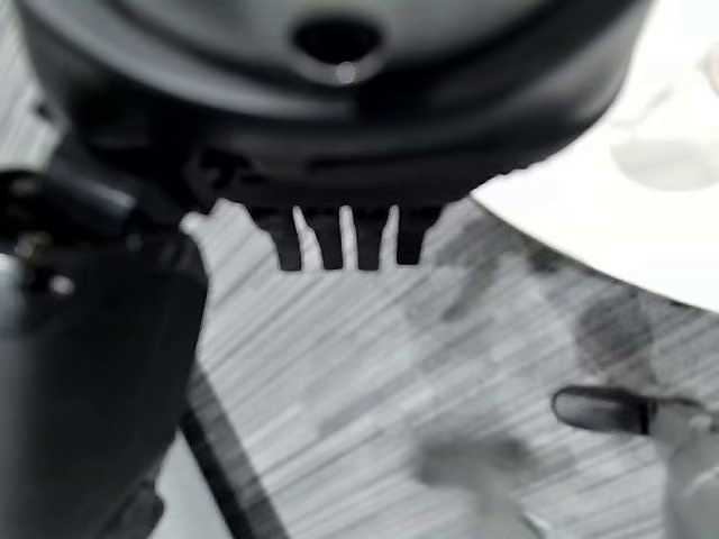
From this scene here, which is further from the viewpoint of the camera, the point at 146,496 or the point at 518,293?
the point at 518,293

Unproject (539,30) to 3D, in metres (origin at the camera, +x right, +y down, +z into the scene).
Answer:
(0.024, -0.034, 0.045)

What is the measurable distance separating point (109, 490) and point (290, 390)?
2.525 ft

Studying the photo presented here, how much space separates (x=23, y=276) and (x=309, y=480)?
902mm

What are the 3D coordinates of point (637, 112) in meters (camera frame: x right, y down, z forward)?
(0.130, -0.079, 0.157)

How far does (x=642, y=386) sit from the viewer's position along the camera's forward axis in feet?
1.742

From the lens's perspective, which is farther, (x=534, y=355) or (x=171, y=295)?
(x=534, y=355)

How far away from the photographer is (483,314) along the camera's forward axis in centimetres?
61.1

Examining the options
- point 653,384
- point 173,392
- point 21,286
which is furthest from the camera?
point 653,384

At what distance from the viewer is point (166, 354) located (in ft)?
0.241

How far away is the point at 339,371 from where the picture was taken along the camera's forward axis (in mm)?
747

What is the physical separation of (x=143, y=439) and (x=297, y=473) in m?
0.877

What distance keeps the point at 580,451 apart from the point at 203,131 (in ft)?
2.393

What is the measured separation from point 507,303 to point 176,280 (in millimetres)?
601

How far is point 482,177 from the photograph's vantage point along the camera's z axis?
0.223 feet

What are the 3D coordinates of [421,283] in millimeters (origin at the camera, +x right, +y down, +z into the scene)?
(120, 4, 643)

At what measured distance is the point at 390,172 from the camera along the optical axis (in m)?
0.063

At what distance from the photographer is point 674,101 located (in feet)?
0.489

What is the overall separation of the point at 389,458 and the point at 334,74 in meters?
0.796

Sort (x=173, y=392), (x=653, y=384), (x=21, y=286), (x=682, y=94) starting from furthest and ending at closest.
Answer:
(x=653, y=384) → (x=682, y=94) → (x=173, y=392) → (x=21, y=286)

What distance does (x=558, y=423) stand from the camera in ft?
1.921

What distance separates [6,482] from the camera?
0.176ft
